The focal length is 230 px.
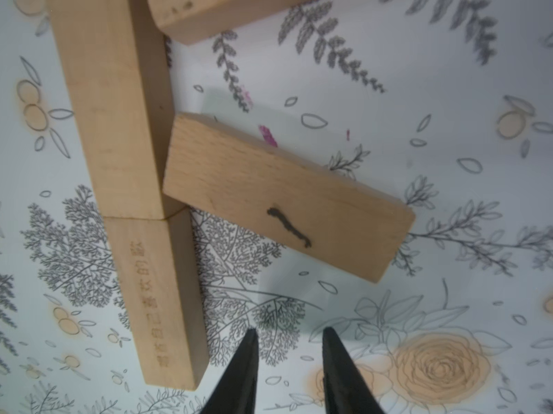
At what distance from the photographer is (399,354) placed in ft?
0.318

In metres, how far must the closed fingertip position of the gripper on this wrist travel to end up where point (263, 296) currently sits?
0.019

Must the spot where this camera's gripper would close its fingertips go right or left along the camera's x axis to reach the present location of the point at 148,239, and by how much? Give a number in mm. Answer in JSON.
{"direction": "left", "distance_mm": 50}

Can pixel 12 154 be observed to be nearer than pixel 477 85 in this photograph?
No

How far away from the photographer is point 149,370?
4.07 inches

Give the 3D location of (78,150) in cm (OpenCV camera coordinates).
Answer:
(-7.7, -2.1, 9.4)

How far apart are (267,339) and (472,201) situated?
9.6 cm

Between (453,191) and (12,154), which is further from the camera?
(12,154)

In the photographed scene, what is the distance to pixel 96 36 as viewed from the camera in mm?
66

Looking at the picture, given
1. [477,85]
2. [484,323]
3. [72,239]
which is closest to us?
[477,85]

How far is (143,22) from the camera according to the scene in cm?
6.7

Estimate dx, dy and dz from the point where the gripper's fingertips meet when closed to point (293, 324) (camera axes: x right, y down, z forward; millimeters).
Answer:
(3, -3, 7)

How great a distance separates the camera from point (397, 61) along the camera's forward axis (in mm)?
67

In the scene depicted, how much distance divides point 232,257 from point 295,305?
3.3 centimetres

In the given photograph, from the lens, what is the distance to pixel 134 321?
9.6 cm

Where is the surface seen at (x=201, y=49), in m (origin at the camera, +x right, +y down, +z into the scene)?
(-0.024, -0.047, 0.076)

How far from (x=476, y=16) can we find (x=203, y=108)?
0.084 metres

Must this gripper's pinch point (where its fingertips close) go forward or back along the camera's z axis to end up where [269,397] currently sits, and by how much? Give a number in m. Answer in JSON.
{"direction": "forward", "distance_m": 0.022}

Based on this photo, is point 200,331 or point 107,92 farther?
point 200,331

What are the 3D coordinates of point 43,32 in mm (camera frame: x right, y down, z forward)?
(-79, -55, 83)

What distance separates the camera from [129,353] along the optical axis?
4.88 inches

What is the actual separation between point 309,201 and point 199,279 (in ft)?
0.205

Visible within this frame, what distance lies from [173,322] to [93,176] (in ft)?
0.188

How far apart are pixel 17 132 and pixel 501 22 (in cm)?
16.8

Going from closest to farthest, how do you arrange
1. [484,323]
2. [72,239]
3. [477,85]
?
[477,85], [484,323], [72,239]

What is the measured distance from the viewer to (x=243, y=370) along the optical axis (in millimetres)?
76

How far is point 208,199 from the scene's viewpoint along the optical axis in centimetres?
7.5
